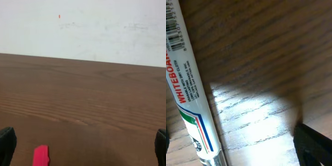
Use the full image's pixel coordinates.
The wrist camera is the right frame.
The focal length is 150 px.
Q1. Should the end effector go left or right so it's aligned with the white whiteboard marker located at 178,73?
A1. Left

